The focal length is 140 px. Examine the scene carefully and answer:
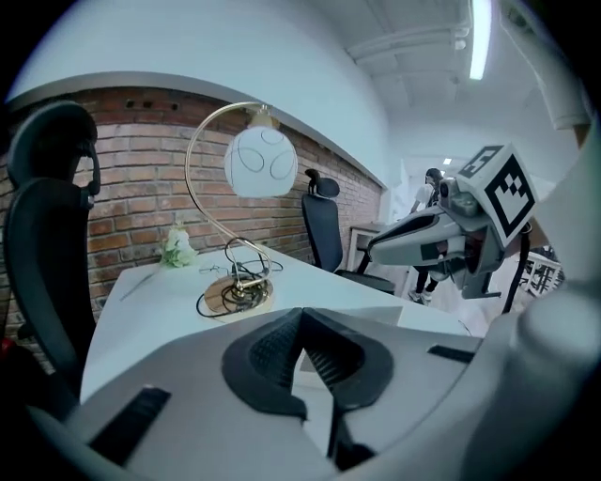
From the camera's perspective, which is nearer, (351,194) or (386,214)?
(351,194)

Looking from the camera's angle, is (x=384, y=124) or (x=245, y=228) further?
(x=384, y=124)

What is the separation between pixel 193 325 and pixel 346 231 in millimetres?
1632

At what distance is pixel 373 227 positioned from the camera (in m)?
1.661

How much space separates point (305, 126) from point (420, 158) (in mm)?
2844

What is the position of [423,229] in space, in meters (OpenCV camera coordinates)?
(0.124, -0.011, 0.121)

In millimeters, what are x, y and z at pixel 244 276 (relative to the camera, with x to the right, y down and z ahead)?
(-136, 83, 305)

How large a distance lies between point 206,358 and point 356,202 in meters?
1.876

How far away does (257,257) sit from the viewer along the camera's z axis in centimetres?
53.8

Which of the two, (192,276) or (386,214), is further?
(386,214)

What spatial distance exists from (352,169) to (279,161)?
1.566m

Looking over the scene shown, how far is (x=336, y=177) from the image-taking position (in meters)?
1.250

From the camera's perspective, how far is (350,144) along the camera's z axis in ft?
3.572

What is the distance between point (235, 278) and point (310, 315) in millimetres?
244

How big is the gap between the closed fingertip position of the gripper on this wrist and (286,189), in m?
0.201

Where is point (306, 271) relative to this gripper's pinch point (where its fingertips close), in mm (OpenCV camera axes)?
(2, 47, 332)

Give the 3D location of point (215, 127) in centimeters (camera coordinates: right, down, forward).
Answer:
(-39.3, -50.7, 46.8)

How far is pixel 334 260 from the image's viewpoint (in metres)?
0.953

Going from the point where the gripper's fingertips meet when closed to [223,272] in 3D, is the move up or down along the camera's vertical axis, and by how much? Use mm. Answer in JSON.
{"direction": "down", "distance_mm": 45}

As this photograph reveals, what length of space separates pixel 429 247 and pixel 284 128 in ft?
3.140

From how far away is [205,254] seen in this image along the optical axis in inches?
20.55

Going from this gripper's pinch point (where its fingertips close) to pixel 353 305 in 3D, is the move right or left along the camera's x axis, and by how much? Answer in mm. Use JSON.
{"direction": "right", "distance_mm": 102}

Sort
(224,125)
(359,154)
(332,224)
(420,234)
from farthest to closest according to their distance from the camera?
(359,154)
(332,224)
(224,125)
(420,234)

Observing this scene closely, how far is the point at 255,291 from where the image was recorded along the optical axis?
0.898 feet

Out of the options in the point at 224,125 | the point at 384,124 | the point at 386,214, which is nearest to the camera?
the point at 224,125

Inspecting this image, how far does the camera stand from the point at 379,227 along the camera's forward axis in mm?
1747

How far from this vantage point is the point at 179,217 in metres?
0.461
